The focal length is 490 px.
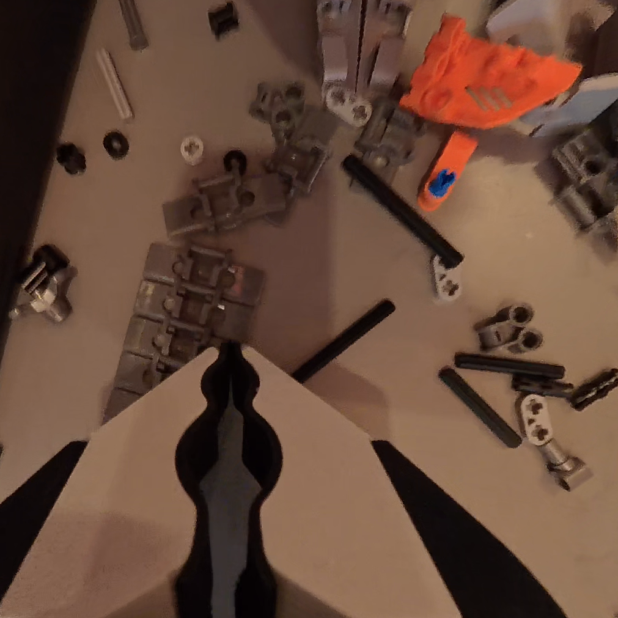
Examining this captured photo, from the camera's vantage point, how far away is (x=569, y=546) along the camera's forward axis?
15.6 centimetres

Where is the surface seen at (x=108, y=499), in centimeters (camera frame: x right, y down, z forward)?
(-3.3, 3.1, 7.3)

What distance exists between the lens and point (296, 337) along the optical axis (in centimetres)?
16.0

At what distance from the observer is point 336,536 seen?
0.07 metres

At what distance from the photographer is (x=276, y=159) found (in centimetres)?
16.6

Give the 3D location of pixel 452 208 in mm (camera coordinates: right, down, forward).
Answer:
(42, -29, 172)

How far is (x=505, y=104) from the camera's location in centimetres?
16.6

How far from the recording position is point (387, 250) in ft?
0.55

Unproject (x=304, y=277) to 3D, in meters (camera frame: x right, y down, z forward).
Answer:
(-0.003, -0.009, 0.164)

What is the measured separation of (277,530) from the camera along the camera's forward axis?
72 mm

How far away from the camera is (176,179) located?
0.17m

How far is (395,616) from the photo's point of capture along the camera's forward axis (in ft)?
0.20
